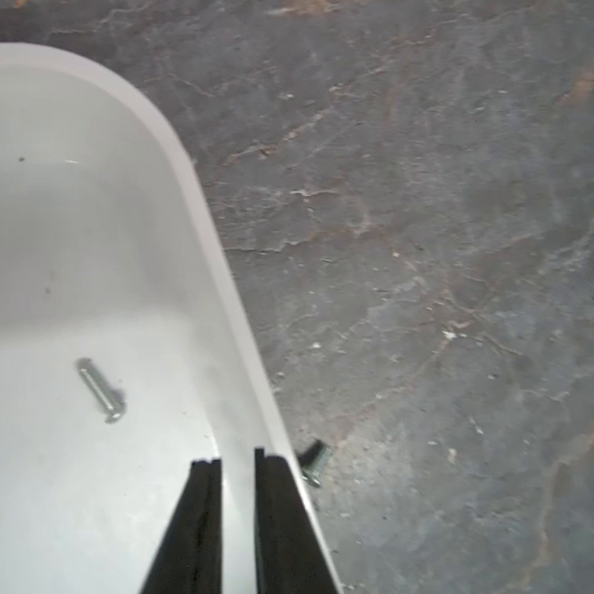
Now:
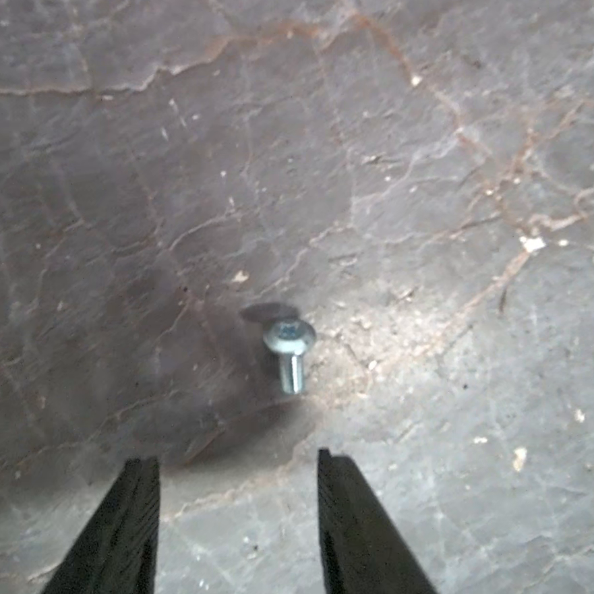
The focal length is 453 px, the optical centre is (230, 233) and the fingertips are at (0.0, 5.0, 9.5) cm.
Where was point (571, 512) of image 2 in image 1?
[480, 489]
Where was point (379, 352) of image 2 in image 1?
[381, 390]
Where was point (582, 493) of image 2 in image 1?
[484, 477]
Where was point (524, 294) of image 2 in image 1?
[448, 361]
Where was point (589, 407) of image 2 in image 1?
[483, 425]
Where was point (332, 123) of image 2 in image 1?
[359, 271]
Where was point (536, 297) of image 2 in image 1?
[453, 363]
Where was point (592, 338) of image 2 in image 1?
[481, 386]
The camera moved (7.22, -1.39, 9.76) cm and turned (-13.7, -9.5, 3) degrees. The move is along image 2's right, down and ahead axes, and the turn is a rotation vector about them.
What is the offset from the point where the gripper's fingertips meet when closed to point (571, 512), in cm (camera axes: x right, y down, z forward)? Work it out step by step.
Match in image 1: (480, 489)
Lens distortion: small
With the camera's turn undone = (480, 489) rotated by (13.7, 9.5, -3) degrees = (567, 365)
Parallax in y = 365 − 512 = -147 px
Pixels from centre = 365 − 233 = 132 px
Depth = (focal length × move down − pixels from centre × move ahead) / parallax = (453 × (-1.39) − 132 × 9.76) / (-147) = (-629.67 − 1288.32) / (-147) = -1917.99 / (-147) = 13.0 cm
Right of the camera ≈ 9.8 cm
Down from the camera ≈ 7.5 cm
Offset = (right, down, depth) − fingertips = (9.8, 7.5, 13.0) − (0.0, 5.0, 9.5) = (9.8, 2.5, 3.5) cm
Would closing now pinch that exact spot? no
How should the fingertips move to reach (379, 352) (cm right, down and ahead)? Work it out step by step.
Match in image 1: (381, 390)
Lens distortion: small
With the camera's turn undone = (381, 390) rotated by (13.7, 9.5, -3) degrees = (465, 273)
Parallax in x = 465 − 379 = 86 px
Pixels from centre = 465 − 230 = 235 px
Depth = (focal length × move right − pixels from centre × move ahead) / parallax = (453 × 7.22 − 235 × 9.76) / 86 = (3270.66 − 2293.6) / 86 = 977.06 / 86 = 11.4 cm
Right of the camera ≈ 3.8 cm
Down from the camera ≈ 2.8 cm
Offset = (right, down, depth) − fingertips = (3.8, 2.8, 11.4) − (0.0, 5.0, 9.5) = (3.8, -2.2, 1.9) cm
Would closing now pinch that exact spot? no
